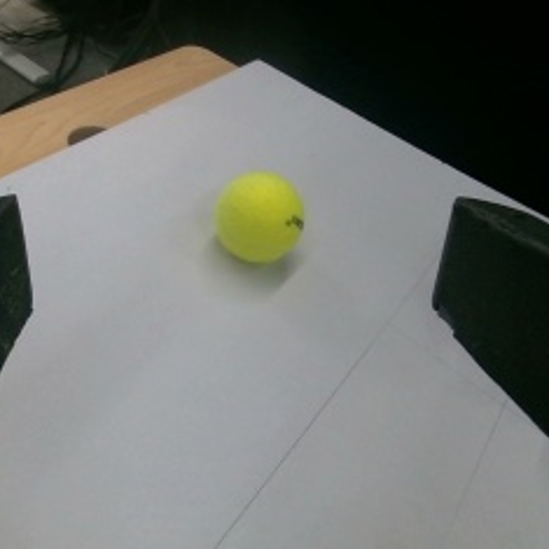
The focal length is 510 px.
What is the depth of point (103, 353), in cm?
31.8
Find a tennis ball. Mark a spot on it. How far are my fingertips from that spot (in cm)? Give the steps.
Where the fingertips would meet: pixel (222, 246), depth ≈ 10.8 cm
Tennis ball: pixel (260, 204), depth ≈ 34.9 cm
Forward = object depth - fingertip depth = 34.9 - 10.8 = 24.1 cm
Right of the fingertips ≈ 3.6 cm
Down from the fingertips ≈ -4.0 cm
Total distance = sqrt(forward^2 + right^2 + down^2) = sqrt(24.1^2 + 3.6^2 + (-4.0)^2) = 24.7 cm
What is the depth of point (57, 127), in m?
0.503
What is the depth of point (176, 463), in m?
0.280
